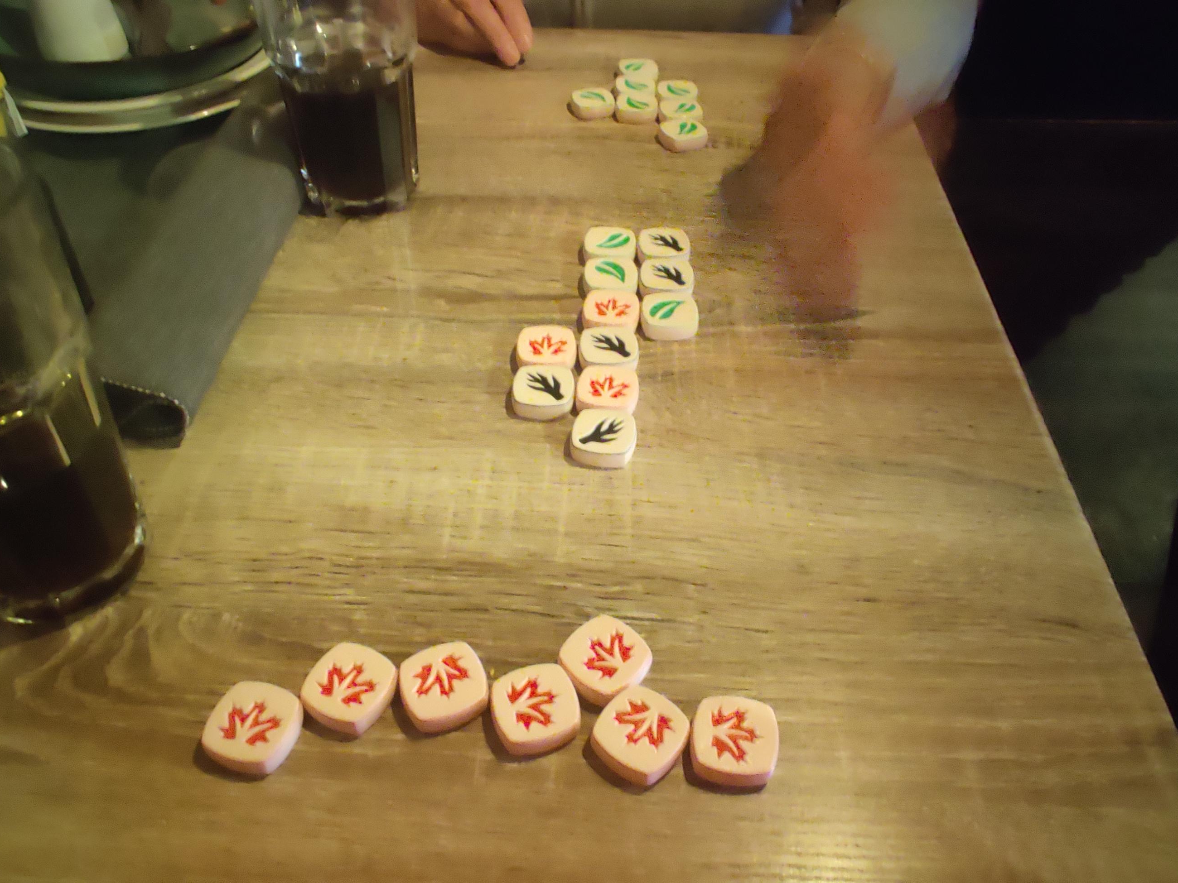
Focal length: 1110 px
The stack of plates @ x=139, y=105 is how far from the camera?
0.515 m
